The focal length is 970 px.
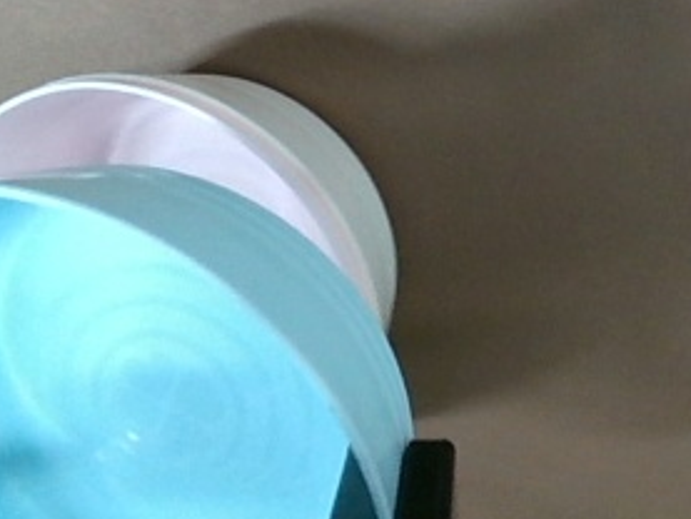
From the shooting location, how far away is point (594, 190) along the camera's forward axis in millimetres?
236

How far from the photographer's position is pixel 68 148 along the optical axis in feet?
0.809

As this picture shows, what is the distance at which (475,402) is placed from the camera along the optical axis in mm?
273

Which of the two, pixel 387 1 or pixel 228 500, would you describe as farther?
pixel 387 1

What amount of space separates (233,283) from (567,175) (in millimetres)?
121

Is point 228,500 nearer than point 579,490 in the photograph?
Yes

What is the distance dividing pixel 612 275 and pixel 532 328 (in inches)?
1.07

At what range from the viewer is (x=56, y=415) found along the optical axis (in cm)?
21.0

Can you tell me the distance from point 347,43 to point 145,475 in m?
0.112

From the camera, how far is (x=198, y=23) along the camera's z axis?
0.253 metres

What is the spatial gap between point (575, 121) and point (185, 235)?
119 millimetres

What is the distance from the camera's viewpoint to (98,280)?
19.4 cm

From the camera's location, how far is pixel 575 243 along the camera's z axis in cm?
24.4

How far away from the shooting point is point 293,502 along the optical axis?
0.655ft

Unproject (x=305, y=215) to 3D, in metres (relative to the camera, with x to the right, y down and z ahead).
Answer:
(-0.009, -0.010, 0.225)

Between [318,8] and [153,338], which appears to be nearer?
[153,338]

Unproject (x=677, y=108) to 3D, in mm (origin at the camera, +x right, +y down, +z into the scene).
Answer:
(79, -36, 220)
